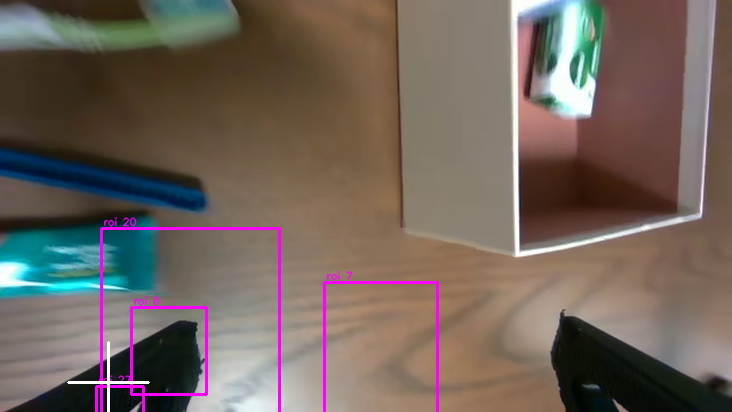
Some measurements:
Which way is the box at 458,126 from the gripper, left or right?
right

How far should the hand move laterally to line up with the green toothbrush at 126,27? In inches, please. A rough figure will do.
4 inches to the left

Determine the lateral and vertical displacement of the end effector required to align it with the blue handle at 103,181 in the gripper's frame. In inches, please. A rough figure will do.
5 inches to the left; 0 inches up

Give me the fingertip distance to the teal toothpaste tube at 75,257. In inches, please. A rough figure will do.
about 5 inches

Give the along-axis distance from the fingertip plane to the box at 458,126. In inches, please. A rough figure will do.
about 5 inches

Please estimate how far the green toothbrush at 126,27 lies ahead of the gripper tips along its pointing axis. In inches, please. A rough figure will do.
about 4 inches

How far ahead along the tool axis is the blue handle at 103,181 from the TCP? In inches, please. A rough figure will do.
about 3 inches

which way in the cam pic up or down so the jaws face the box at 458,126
up

